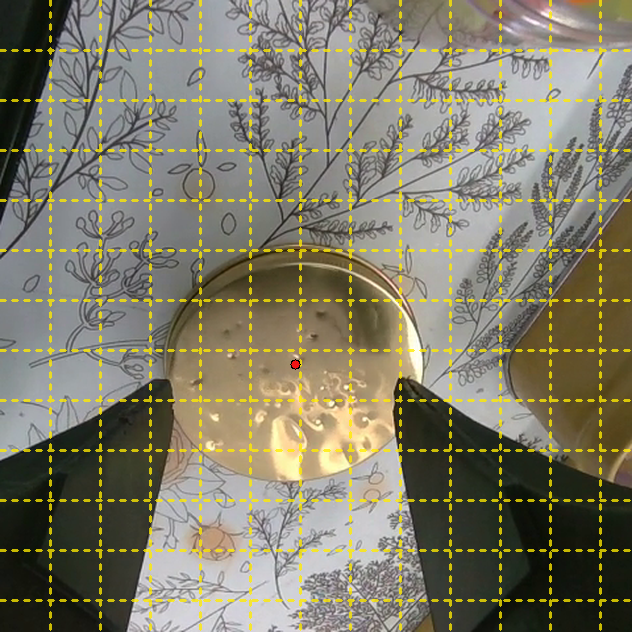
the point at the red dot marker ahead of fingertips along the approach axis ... 1.3 cm
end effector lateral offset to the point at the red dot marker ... right: 0.4 cm
